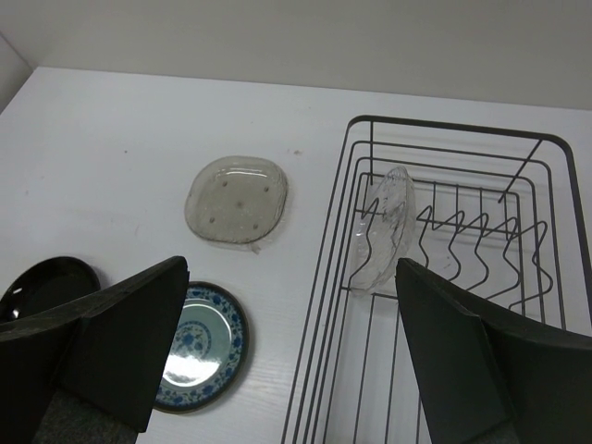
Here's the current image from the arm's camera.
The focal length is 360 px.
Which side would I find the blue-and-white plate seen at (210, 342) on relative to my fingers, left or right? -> My answer: left.
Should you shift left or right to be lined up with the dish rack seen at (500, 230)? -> I'm going with right.
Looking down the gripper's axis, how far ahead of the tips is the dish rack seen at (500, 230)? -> About 0.208 meters along the axis.
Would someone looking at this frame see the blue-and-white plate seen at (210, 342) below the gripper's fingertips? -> Yes.
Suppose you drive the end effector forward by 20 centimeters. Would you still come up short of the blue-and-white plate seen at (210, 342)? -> no
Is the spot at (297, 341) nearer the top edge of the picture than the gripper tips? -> No.
